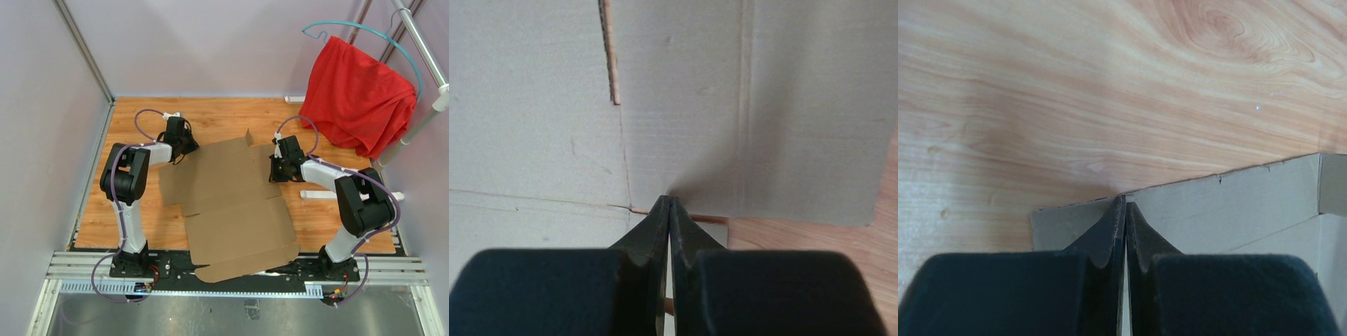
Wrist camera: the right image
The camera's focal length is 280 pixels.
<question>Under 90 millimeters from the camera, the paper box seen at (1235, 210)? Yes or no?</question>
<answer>No.</answer>
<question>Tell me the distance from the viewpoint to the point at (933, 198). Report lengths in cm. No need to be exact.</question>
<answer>11 centimeters.</answer>
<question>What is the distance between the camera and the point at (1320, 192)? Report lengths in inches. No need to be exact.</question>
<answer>10 inches.</answer>
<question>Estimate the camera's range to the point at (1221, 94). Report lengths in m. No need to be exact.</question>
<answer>0.18 meters.</answer>
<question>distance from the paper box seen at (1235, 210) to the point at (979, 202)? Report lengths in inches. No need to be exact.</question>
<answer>7 inches.</answer>
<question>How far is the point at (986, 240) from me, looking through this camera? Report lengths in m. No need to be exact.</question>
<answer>0.13 meters.</answer>
